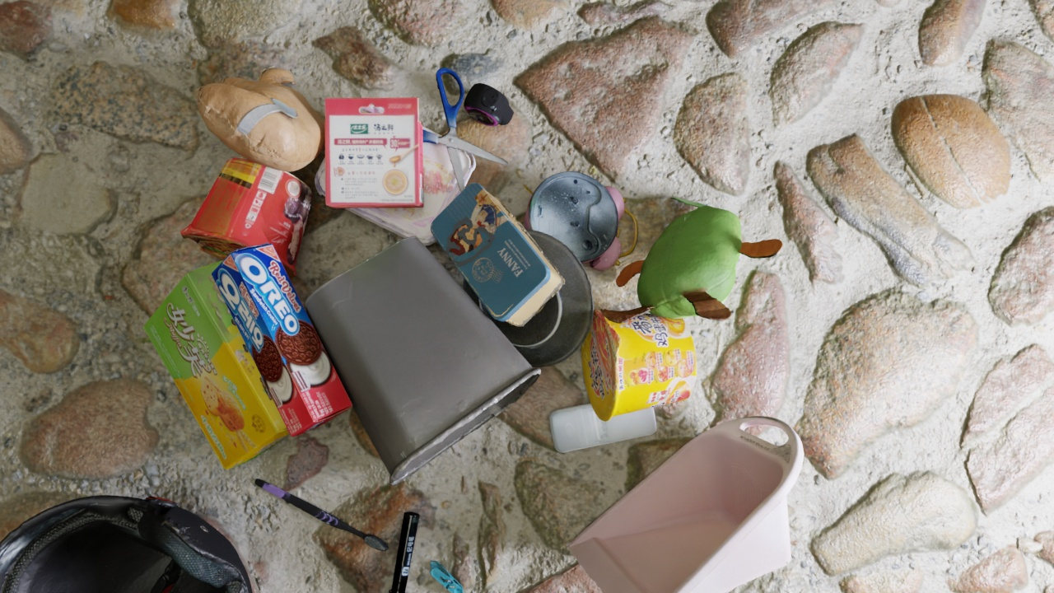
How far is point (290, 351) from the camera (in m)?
0.80
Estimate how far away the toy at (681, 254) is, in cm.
92.0
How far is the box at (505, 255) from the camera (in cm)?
88.5
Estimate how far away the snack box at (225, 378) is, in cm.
89.1
